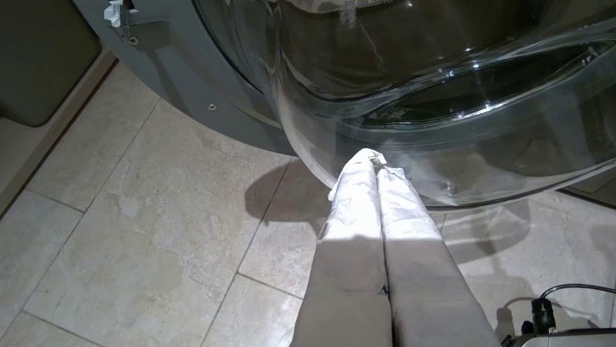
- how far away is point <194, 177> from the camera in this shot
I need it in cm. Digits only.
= 87.3
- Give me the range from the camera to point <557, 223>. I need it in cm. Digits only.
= 77.9
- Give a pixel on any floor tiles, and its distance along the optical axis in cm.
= <121, 230>, 83.2 cm
